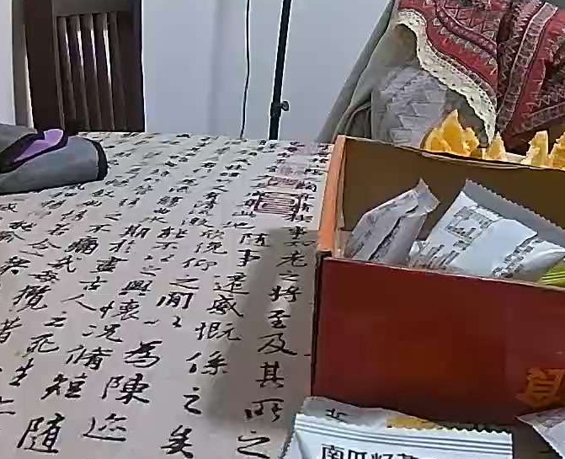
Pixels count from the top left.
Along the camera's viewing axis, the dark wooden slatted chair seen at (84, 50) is 100.4 cm out.
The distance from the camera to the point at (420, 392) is 24.7 cm.
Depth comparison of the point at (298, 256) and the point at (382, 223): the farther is the point at (298, 256).
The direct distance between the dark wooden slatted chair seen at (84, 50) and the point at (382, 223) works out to 84.7 cm.
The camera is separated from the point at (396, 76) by 121.0 cm.
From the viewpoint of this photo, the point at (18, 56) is 84.4 cm away.
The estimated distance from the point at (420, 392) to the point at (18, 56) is 81.6 cm.
